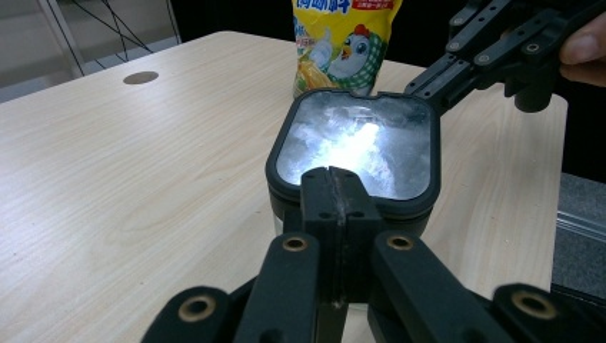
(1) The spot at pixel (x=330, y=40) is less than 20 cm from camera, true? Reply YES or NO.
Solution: NO
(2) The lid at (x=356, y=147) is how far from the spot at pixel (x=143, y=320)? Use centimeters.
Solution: 15.4 cm
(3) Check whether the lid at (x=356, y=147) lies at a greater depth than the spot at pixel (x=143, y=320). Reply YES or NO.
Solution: NO
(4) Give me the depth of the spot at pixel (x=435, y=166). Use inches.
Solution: 4.7 in
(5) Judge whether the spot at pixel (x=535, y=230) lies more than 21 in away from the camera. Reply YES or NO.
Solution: NO
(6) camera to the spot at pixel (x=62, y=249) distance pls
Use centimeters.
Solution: 21.4 cm
